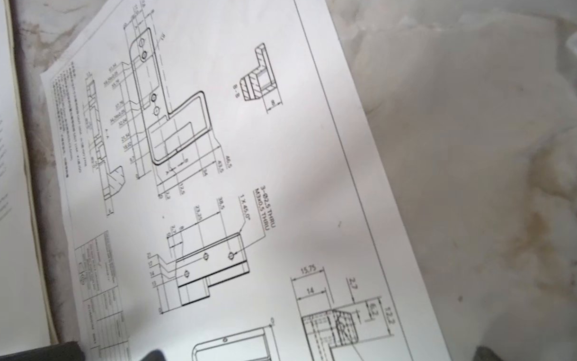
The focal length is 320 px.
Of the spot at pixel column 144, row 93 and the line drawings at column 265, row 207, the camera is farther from the spot at pixel column 144, row 93.
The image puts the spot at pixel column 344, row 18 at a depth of 119 millimetres.
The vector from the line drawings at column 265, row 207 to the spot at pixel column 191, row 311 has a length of 63 millimetres.
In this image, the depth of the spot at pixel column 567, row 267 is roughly 79 millimetres.
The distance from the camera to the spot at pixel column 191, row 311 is 156 millimetres.
